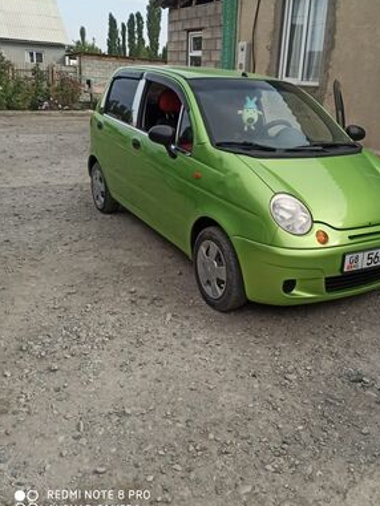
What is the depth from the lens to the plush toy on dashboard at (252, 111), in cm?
395.4
